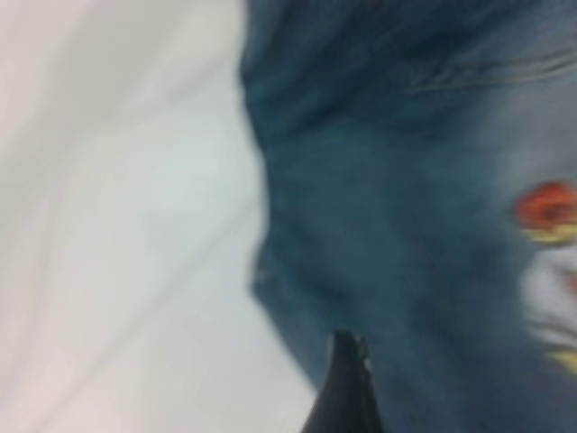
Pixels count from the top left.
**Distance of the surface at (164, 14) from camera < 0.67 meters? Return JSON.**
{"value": true}

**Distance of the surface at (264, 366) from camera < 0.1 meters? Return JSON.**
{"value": false}

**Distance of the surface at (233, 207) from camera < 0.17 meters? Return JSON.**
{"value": false}

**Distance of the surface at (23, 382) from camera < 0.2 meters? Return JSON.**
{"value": false}

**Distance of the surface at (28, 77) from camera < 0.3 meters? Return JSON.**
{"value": false}

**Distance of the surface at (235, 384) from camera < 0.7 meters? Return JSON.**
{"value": true}

